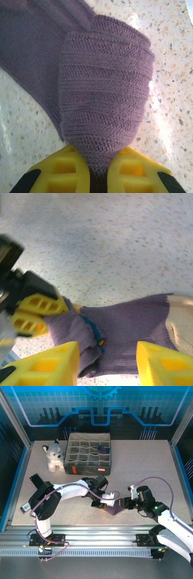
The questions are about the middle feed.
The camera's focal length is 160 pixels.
(1) Approach-axis distance from fingertips to the purple sock located at 133,324, please.
Solution: about 3.0 in
(2) Should the end effector go left or right so it's aligned with the purple sock located at 133,324?
Solution: right
